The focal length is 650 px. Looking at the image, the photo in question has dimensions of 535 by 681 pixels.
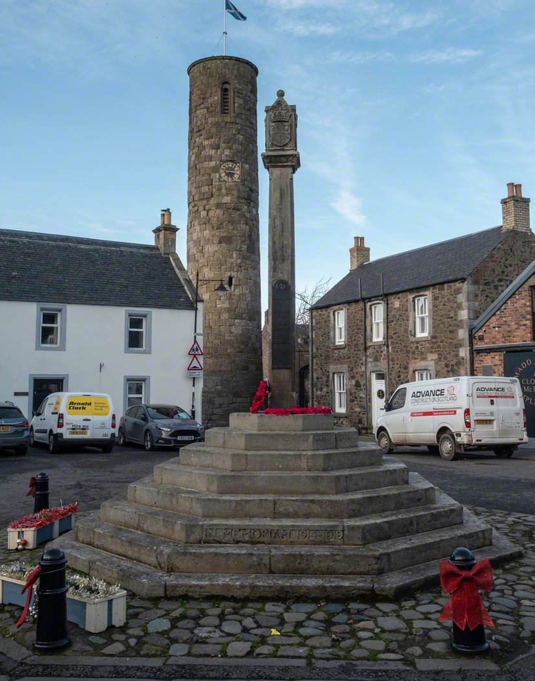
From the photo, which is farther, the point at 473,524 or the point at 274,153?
the point at 274,153

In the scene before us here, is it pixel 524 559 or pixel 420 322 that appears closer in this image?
pixel 524 559

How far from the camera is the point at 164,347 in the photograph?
26566 mm

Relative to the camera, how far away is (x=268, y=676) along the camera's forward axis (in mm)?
4276

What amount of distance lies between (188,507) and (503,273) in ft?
69.0

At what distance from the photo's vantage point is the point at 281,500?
6.65 metres

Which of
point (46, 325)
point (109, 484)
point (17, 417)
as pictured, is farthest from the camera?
point (46, 325)

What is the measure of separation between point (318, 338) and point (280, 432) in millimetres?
25873

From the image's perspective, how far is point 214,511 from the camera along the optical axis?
663 cm

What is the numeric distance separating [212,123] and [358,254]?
35.2 feet

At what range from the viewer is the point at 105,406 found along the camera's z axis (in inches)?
734

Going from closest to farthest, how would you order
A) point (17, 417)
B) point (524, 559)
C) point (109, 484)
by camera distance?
point (524, 559)
point (109, 484)
point (17, 417)

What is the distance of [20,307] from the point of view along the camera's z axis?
24.2 m

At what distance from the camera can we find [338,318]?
3207cm

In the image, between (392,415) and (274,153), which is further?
(392,415)

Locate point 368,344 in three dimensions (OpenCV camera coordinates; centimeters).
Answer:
(458, 18, 2950)

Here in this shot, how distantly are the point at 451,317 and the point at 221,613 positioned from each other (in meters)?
21.2

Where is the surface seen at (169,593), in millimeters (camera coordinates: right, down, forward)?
(-852, 2203, 5744)

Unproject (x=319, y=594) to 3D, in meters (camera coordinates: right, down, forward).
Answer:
(0.45, 2.19, 5.69)

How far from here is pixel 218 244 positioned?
27827mm

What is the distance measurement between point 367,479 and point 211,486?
1.72 m

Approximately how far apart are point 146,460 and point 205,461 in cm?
978

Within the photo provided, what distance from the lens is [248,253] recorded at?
28.2 metres
